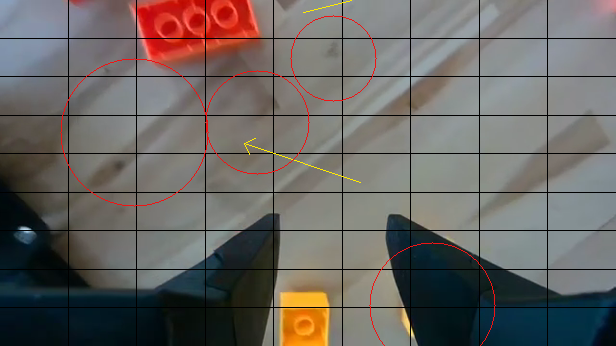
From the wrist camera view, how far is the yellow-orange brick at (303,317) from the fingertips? 0.125 m
